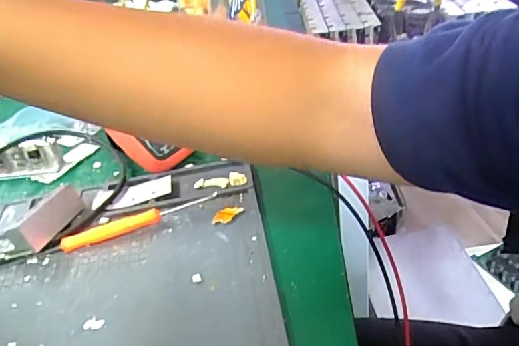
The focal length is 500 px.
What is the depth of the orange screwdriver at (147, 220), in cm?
39.8
